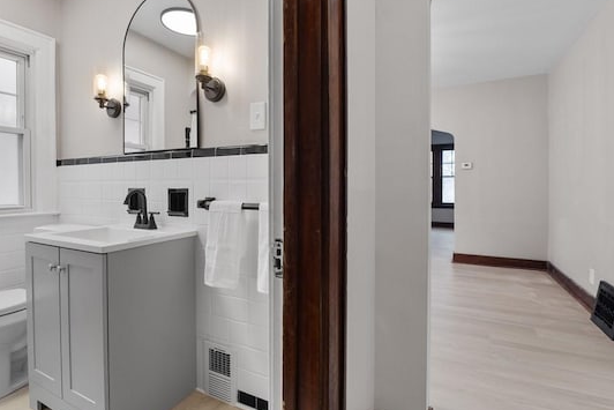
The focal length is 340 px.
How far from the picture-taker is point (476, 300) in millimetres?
3295

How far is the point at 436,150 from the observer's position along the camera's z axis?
8.86 meters

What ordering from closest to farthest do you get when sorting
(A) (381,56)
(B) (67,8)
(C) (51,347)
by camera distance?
(A) (381,56) → (C) (51,347) → (B) (67,8)

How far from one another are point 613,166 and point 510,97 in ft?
7.18

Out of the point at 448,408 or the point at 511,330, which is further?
the point at 511,330

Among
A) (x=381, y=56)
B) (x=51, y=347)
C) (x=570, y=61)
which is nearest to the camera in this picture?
(x=381, y=56)

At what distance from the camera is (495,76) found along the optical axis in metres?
4.42

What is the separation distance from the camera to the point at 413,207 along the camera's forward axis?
1.25 m

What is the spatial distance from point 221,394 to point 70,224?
1.55m

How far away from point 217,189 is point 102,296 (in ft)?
2.26

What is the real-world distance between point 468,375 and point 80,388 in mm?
1945

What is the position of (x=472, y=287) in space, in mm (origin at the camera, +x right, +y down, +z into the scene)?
(1757, 866, 3753)

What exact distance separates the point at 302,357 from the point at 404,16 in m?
1.16

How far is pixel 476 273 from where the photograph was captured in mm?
4355

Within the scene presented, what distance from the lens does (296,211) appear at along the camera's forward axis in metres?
0.84

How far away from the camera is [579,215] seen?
131 inches

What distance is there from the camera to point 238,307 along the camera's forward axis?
5.54ft

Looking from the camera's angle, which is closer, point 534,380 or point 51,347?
point 51,347

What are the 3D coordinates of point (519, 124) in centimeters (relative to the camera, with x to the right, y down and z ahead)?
(271, -104, 444)

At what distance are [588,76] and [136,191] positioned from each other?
12.4 ft

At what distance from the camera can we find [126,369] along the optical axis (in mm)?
1425

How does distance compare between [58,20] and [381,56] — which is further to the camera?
[58,20]

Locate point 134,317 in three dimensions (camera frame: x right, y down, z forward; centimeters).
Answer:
(-75, 48, 146)
